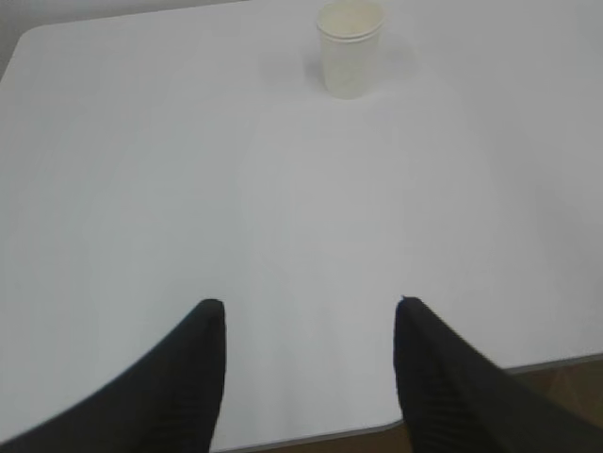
Give me the range from the camera to the paper cup. In cm, please. No need to be exact. If something is missing from the image, reply 'absent'.
approx. 46 cm
